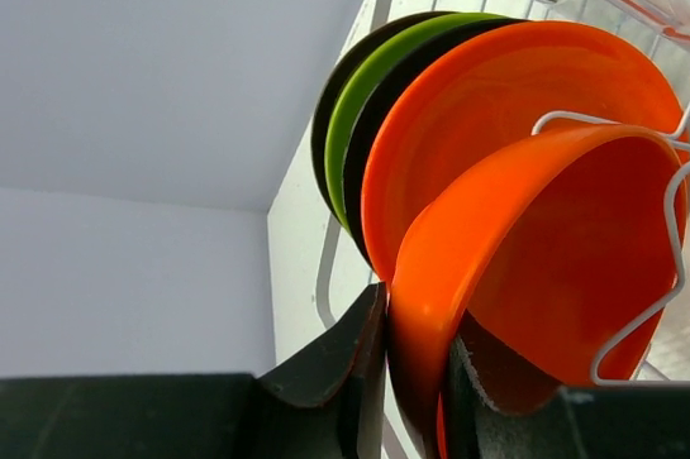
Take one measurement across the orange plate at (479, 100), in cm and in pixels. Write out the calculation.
Physical span ≈ 12.6 cm
Opposite edges: (362, 196), (637, 50)
Span in pixels = √((637 − 362)² + (196 − 50)²) = 311 px
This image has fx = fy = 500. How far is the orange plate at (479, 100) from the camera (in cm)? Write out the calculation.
Distance from the camera = focal length × physical span ÷ span in pixels = 500 × 12.6 ÷ 311 = 20.3 cm
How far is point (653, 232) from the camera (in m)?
0.17
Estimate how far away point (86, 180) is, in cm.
86.1
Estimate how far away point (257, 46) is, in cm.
69.0
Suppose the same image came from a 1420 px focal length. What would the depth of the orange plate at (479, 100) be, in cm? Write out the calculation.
Distance from the camera = focal length × physical span ÷ span in pixels = 1420 × 12.6 ÷ 311 = 57.5 cm
